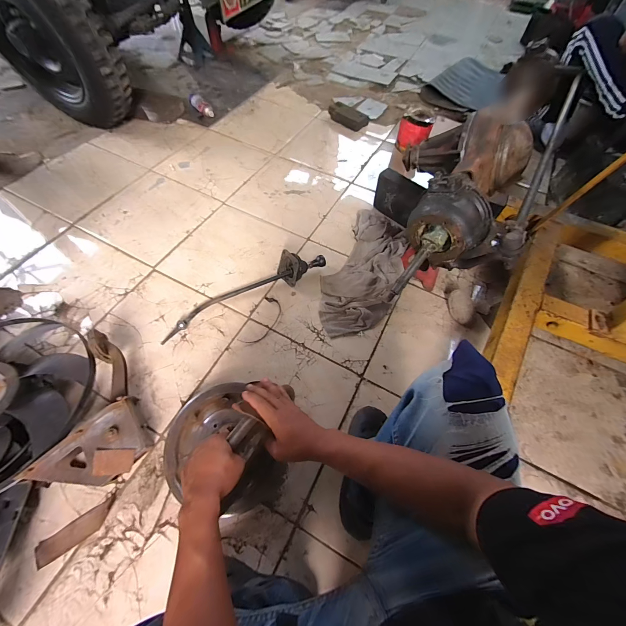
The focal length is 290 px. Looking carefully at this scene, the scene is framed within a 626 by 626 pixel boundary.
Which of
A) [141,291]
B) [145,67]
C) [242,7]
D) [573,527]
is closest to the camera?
[573,527]

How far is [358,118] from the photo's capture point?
1462 mm

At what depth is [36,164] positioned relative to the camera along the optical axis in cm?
118.4

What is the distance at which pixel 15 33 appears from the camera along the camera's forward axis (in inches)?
40.45

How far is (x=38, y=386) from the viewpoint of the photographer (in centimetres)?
73.3

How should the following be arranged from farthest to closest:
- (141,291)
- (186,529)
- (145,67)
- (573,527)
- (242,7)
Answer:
(145,67) > (242,7) > (141,291) > (186,529) > (573,527)

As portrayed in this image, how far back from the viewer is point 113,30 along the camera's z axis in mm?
1106

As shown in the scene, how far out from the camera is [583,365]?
0.855 m

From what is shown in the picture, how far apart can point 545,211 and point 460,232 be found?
25.64 inches

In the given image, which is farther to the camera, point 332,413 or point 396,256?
point 396,256

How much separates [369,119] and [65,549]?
74.83 inches

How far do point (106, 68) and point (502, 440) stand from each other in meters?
1.628

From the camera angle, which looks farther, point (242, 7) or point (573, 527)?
point (242, 7)

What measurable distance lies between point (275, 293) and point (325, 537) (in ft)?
2.206

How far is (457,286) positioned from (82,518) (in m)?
1.223

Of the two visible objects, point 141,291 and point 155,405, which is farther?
point 141,291

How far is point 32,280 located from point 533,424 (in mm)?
1577

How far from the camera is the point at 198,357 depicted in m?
0.847

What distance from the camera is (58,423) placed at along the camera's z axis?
26.15 inches

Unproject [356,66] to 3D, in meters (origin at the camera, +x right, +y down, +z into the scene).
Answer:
(0.265, -1.492, 1.733)

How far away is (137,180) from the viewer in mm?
1191

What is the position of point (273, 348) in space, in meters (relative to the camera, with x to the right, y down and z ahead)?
(-0.120, 0.107, 0.875)

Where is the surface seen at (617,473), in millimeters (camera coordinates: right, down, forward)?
(737, 390, 694)
